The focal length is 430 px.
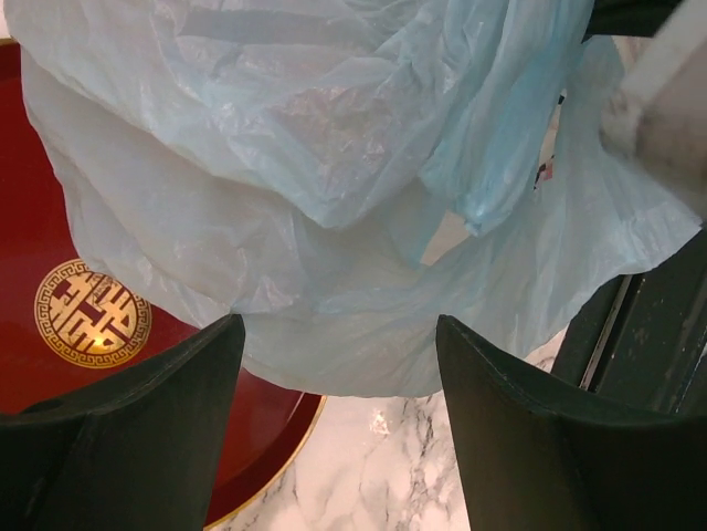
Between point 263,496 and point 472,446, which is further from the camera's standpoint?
point 263,496

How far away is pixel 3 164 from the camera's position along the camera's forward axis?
0.819ft

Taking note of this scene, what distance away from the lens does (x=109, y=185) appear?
0.447ft

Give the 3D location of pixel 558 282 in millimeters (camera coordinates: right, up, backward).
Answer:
(70, -4, -149)

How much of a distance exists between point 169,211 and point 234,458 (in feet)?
0.693

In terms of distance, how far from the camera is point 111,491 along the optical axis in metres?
0.071

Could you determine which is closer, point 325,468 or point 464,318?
point 464,318

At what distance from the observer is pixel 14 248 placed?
25.8cm

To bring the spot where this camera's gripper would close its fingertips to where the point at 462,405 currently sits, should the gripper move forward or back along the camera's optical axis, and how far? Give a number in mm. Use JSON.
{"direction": "back", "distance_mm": 32}

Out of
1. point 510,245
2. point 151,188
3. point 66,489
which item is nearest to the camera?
point 66,489

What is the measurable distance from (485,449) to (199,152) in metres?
0.100

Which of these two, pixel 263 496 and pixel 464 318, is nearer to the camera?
pixel 464 318

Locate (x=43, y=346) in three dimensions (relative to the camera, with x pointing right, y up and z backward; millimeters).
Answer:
(-196, -48, -268)

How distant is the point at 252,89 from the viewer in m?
0.110

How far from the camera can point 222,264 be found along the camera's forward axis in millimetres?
139

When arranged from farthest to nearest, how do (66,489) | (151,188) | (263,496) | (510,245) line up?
(263,496) > (510,245) > (151,188) > (66,489)

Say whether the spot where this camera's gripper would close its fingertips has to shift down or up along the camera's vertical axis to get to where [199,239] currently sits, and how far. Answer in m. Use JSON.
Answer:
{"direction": "up", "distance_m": 0.029}

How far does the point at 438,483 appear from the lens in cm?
30.7

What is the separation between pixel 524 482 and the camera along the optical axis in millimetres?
74

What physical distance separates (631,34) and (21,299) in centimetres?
33.3

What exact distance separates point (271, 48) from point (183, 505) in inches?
4.46

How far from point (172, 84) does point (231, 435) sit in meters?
0.238

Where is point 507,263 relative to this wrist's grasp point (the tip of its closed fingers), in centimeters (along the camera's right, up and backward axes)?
(6.1, 2.1, -0.7)

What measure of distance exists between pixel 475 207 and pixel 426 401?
0.207 meters

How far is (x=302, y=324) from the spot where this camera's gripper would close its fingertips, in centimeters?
1.2

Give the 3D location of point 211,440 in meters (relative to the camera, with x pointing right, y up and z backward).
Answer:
(-0.040, -0.047, -0.118)

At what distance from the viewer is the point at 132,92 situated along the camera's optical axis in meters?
0.112
